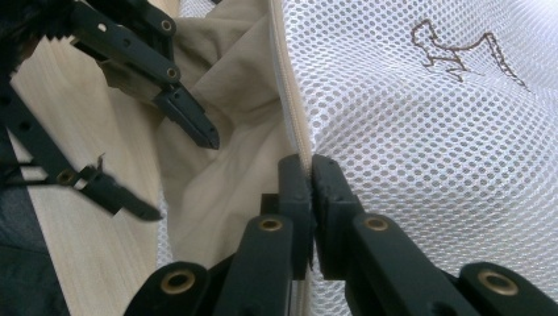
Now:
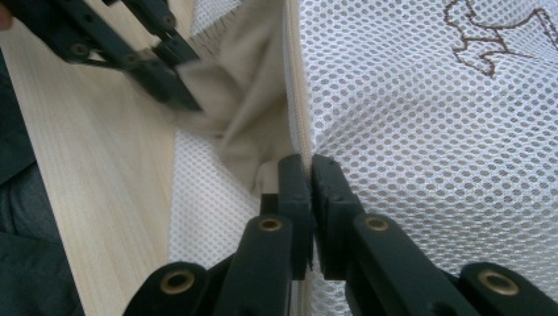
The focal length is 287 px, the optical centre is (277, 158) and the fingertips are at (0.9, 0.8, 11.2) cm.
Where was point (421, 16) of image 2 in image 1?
[392, 37]
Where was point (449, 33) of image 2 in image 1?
[417, 52]
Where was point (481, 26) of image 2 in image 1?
[441, 48]
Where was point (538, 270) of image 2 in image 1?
[504, 256]
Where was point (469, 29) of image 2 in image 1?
[432, 50]
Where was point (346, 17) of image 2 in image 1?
[328, 36]
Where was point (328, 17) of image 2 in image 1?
[311, 35]
